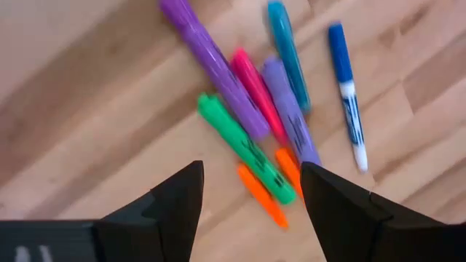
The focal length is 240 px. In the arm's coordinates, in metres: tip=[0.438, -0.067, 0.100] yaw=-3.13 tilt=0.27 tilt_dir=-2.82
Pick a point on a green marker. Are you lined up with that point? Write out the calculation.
Green marker: pixel (211, 108)
Spot straight below the gripper: (223, 132)
Gap right in the image ≈ -0.009 m
Gap up in the image ≈ 0.018 m
Image right, in the arm's axes = (cos(yaw), sin(yaw)) = (cos(-3.13), sin(-3.13)) = (-1.000, -0.012)
Image up, in the arm's axes = (-sin(yaw), cos(yaw)) = (0.012, -1.000)
Move = gap right * image right + gap up * image up = -0.009 * (-1.000, -0.012) + 0.018 * (0.012, -1.000) = (0.009, -0.018) m
New position = tip + move = (0.438, -0.067) + (0.009, -0.018) = (0.447, -0.085) m
Length of the move = sqrt(0.009^2 + (-0.018)^2) = 0.02012 m
Lined up (within 0.02 m)? 0.02012 >= 0.02, so no
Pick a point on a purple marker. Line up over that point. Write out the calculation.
Purple marker: pixel (231, 86)
Spot straight below the gripper: (223, 132)
Gap right in the image ≈ 0.006 m
Gap up in the image ≈ 0.034 m
Image right, in the arm's axes = (cos(yaw), sin(yaw)) = (cos(-3.13), sin(-3.13)) = (-1.000, -0.012)
Image up, in the arm's axes = (-sin(yaw), cos(yaw)) = (0.012, -1.000)
Move = gap right * image right + gap up * image up = 0.006 * (-1.000, -0.012) + 0.034 * (0.012, -1.000) = (-0.006, -0.034) m
New position = tip + move = (0.438, -0.067) + (-0.006, -0.034) = (0.432, -0.101) m
Length of the move = sqrt((-0.006)^2 + (-0.034)^2) = 0.035 m
Lined up already (within 0.02 m)? 0.035 >= 0.02, so no
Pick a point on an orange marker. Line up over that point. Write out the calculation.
Orange marker: pixel (253, 184)
Spot straight below the gripper: (223, 132)
Gap right in the image ≈ 0.026 m
Gap up in the image ≈ -0.051 m
Image right, in the arm's axes = (cos(yaw), sin(yaw)) = (cos(-3.13), sin(-3.13)) = (-1.000, -0.012)
Image up, in the arm's axes = (-sin(yaw), cos(yaw)) = (0.012, -1.000)
Move = gap right * image right + gap up * image up = 0.026 * (-1.000, -0.012) + (-0.051) * (0.012, -1.000) = (-0.027, 0.051) m
New position = tip + move = (0.438, -0.067) + (-0.027, 0.051) = (0.411, -0.016) m
Length of the move = sqrt((-0.027)^2 + 0.051^2) = 0.058 m
Lined up already (within 0.02 m)? 0.058 >= 0.02, so no
